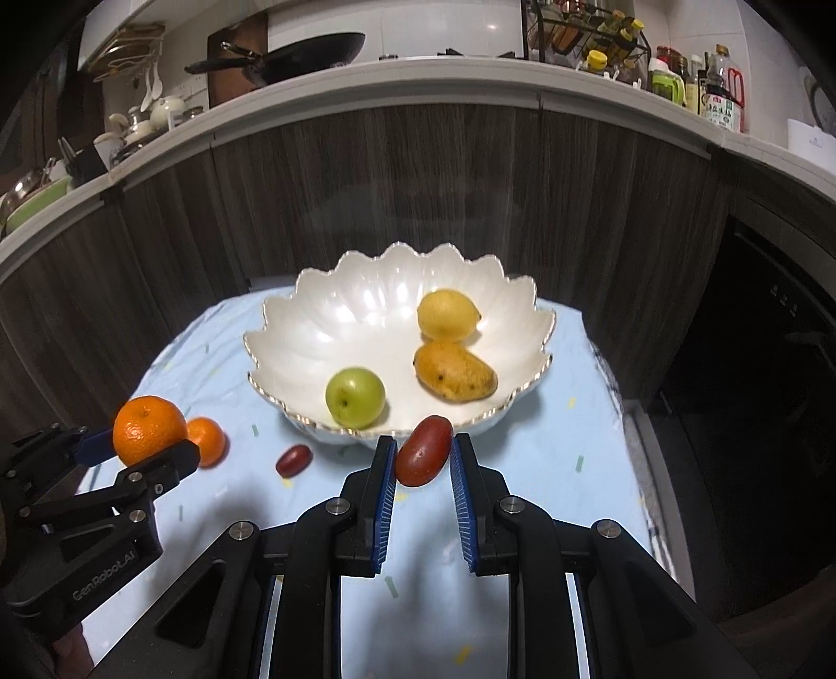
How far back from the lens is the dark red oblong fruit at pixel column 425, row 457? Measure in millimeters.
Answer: 113 millimeters
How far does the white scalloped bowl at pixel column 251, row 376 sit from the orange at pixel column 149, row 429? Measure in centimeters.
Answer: 11.1 centimeters
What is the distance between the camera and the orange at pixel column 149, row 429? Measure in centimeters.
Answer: 11.4 centimeters
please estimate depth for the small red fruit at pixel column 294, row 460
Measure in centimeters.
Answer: 23.3 centimeters
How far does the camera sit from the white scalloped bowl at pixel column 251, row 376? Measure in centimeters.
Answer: 22.3 centimeters
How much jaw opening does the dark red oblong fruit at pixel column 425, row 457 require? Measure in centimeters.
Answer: 1.7 centimeters
